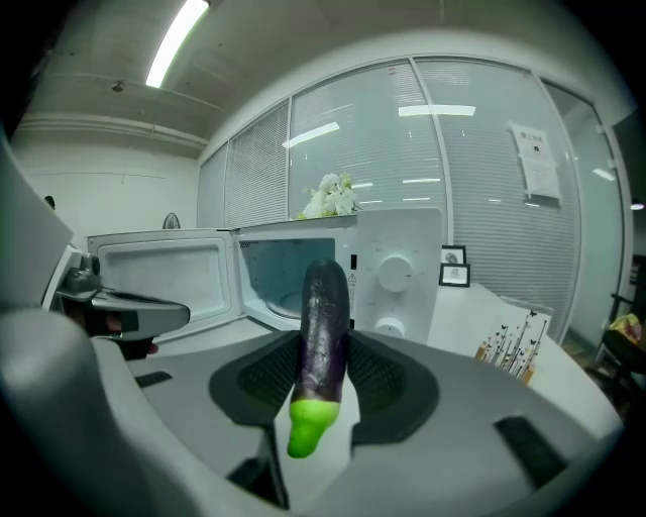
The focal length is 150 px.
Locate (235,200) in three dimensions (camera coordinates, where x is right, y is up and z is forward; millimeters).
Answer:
(-967, 625, 1495)

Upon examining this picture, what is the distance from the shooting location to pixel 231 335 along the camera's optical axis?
0.309 m

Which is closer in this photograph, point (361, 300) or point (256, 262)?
point (361, 300)

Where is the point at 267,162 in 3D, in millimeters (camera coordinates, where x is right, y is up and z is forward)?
(-505, 869, 1221)

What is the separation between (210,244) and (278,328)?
257 millimetres

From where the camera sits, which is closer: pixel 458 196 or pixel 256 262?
pixel 256 262

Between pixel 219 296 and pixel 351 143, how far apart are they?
1.080m

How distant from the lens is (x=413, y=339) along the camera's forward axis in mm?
156

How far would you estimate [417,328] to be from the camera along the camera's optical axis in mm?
153

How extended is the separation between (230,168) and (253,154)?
1.542 feet

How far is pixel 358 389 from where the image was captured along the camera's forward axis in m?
0.083

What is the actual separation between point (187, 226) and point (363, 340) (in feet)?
10.256

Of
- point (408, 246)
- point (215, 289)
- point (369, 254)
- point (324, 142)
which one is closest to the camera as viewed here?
point (408, 246)

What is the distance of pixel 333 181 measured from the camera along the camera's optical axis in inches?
12.47

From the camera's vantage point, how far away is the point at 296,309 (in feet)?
1.195

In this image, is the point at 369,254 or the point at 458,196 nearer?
the point at 369,254

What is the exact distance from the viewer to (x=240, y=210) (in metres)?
1.461

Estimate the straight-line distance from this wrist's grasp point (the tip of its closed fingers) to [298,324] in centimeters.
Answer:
21.6

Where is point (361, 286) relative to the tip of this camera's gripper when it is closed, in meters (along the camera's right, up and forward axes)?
(0.055, 0.017, 0.077)

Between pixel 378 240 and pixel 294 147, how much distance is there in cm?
128.5

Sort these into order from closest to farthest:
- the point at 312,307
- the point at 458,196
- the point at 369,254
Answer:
1. the point at 312,307
2. the point at 369,254
3. the point at 458,196

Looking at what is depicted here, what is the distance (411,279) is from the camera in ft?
0.462

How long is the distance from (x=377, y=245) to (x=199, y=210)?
2.976 meters

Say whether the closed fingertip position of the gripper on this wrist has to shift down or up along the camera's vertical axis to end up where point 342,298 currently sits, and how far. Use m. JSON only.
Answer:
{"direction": "up", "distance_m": 0.020}

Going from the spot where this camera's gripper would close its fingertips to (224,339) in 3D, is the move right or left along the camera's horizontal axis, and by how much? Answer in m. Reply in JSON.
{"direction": "left", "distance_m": 0.220}

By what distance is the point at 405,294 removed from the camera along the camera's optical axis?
157 mm

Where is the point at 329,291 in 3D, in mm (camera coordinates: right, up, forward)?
(5, -27, 117)
